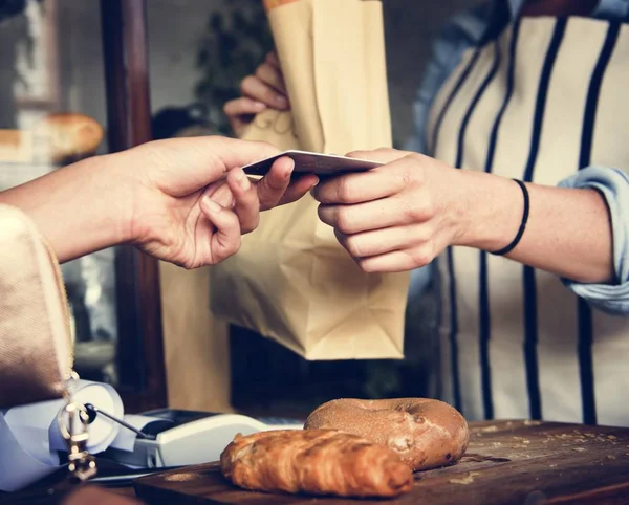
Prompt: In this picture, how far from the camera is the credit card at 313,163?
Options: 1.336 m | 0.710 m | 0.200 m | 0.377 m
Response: 0.710 m

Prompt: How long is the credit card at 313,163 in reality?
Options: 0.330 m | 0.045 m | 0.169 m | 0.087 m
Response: 0.087 m

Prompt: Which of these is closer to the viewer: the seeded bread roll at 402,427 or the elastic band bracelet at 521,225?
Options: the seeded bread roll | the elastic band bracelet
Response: the seeded bread roll

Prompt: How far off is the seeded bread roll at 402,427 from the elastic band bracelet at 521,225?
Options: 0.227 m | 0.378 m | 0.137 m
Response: 0.227 m

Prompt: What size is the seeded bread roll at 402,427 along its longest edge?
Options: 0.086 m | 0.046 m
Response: 0.086 m

